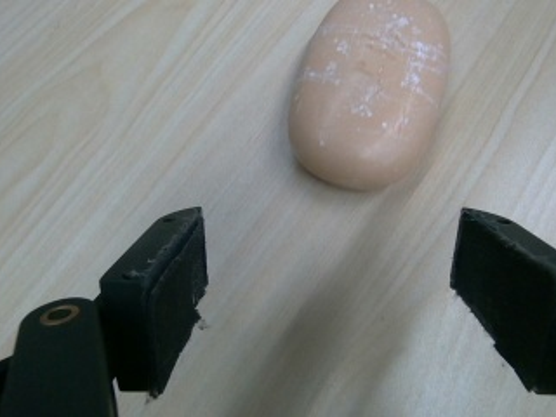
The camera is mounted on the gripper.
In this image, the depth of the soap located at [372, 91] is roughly 0.137 meters.
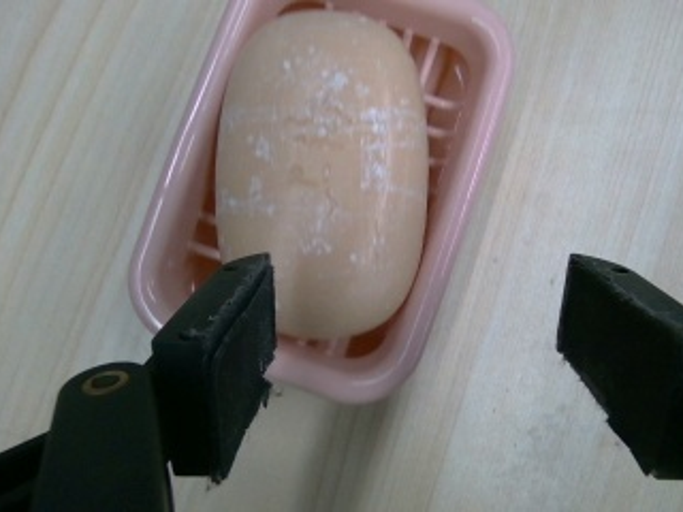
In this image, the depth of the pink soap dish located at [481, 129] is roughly 0.129 meters.
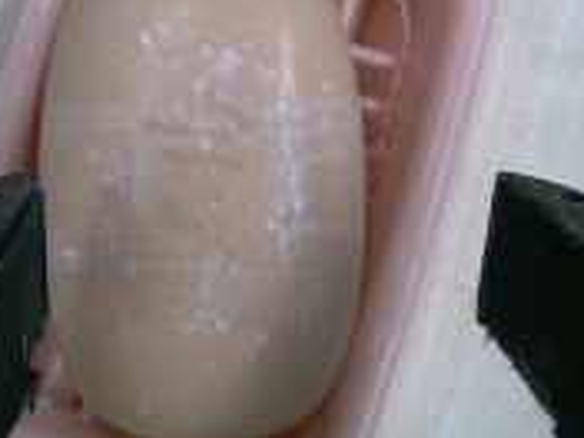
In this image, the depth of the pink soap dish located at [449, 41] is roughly 0.136 meters.
